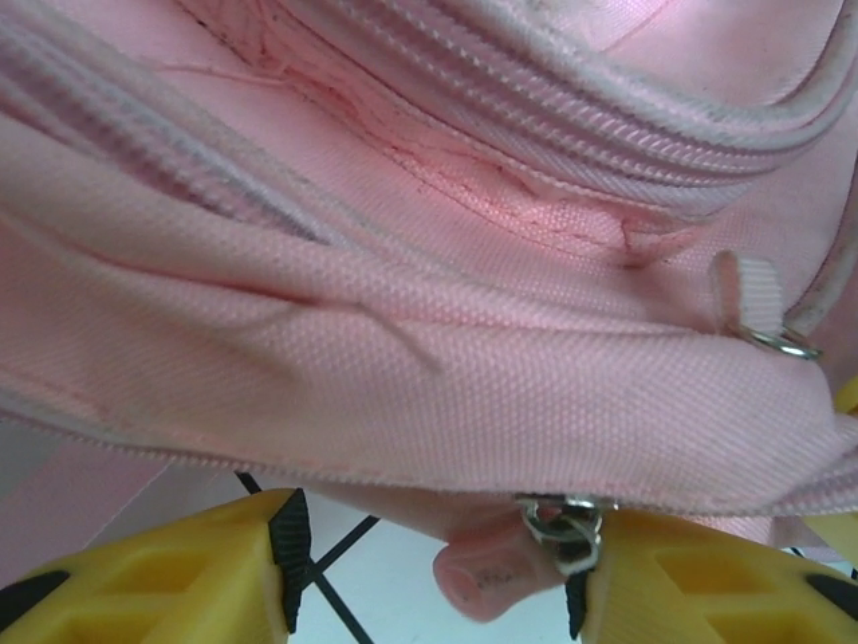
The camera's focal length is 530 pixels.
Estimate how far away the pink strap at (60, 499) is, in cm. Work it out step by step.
True span: about 2.7 cm
Edges: (35, 471), (94, 537)
Apparent span = sqrt((94 - 35)^2 + (537 - 471)^2) = 89 px
Distance = focal length * true span / apparent span = 530 * 2.7 / 89 = 16.1 cm
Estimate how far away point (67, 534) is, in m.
0.156
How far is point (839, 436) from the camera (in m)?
0.068
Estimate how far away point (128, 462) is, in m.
0.172
